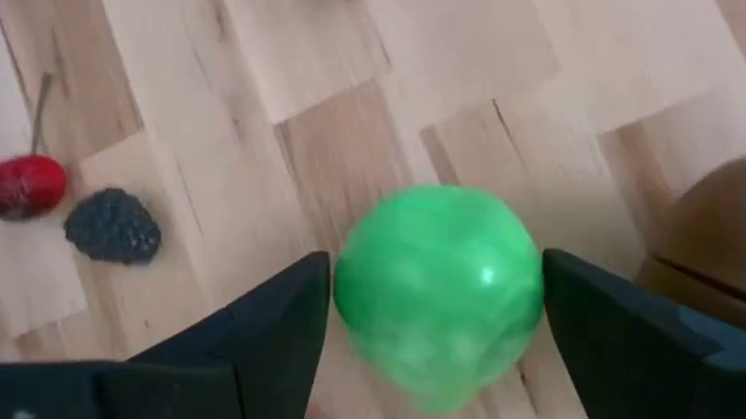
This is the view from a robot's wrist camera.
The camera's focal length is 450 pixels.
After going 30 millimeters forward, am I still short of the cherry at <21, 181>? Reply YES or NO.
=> YES.
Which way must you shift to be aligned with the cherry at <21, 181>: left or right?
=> Left for the cherry at <21, 181>.
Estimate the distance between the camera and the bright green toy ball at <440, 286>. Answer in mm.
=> Looks like 92 millimeters.
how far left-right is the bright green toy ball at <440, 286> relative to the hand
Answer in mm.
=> It's 2 millimeters left.
